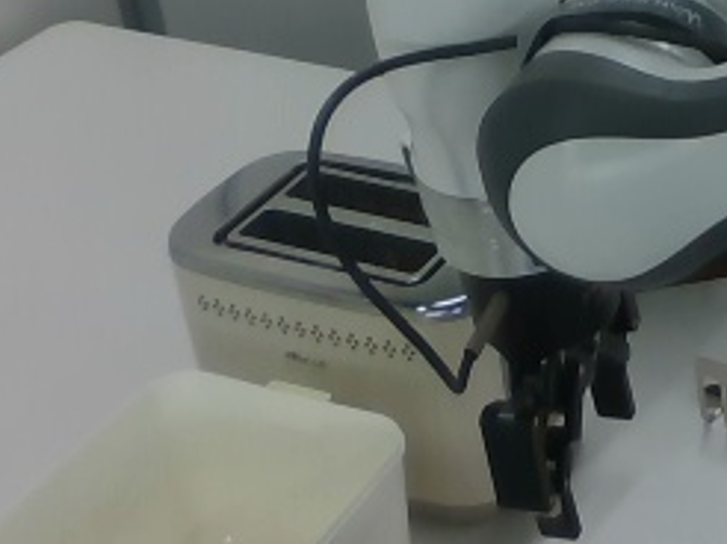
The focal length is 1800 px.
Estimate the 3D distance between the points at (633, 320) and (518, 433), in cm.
14.1
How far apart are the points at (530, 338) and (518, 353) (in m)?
0.012
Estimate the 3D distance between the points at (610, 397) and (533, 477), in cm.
12.7
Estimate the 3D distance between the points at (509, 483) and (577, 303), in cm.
10.1
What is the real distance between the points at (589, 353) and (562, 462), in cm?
6.0
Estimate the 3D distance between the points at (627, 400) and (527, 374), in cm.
12.2
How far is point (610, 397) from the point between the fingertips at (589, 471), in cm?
4.5
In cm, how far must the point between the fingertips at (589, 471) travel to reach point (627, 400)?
4.6
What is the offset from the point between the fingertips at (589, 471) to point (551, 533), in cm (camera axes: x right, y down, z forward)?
-2.0, 2.6, -4.4
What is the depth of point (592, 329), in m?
0.862
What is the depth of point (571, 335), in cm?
85.7
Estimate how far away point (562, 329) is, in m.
0.853
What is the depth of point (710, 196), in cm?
66.2
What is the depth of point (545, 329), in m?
0.852
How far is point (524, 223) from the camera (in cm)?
68.3
